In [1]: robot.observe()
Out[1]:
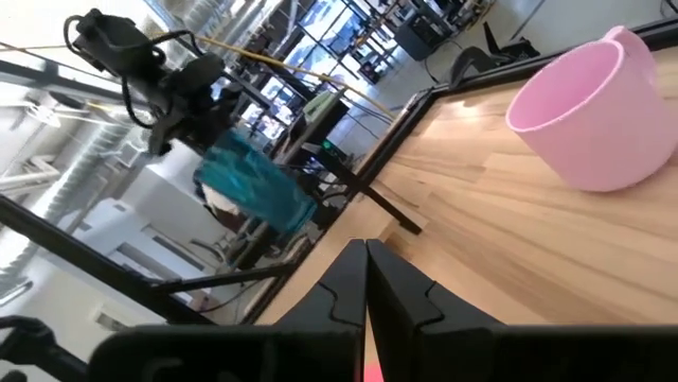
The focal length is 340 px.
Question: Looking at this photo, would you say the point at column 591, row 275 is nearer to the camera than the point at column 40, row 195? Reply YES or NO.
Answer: YES.

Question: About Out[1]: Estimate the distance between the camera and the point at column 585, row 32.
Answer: Somewhere near 6.8ft.

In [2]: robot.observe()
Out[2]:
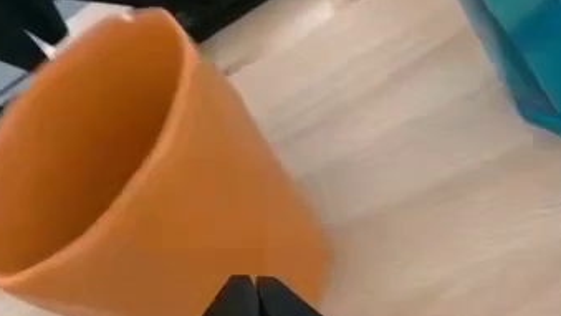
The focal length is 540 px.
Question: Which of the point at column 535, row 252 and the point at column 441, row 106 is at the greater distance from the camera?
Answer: It's the point at column 441, row 106.

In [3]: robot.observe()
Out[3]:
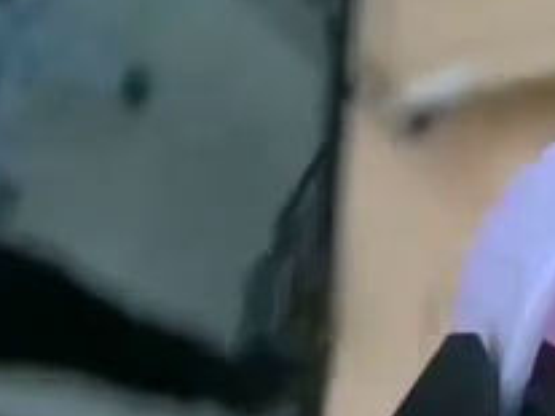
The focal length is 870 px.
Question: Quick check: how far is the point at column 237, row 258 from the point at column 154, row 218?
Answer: approx 0.8ft

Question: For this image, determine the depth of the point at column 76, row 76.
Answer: I'd say 6.4ft.

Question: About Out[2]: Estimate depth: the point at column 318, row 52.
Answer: Depth: 0.9ft.

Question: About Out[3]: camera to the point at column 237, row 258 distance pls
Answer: Depth: 5.2ft.

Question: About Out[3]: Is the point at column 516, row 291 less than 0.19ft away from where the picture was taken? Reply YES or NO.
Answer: NO.

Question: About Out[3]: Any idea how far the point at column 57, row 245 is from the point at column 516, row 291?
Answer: About 6.0ft.

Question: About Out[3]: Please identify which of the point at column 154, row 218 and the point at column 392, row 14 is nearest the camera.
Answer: The point at column 392, row 14, by the look of it.

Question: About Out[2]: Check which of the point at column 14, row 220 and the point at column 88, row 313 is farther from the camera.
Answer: The point at column 14, row 220 is further away.

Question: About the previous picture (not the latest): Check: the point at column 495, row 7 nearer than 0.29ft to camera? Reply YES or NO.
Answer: NO.

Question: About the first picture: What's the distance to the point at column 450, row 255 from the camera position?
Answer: Its depth is about 1.3ft.

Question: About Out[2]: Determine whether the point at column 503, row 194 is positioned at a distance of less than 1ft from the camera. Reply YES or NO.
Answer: YES.

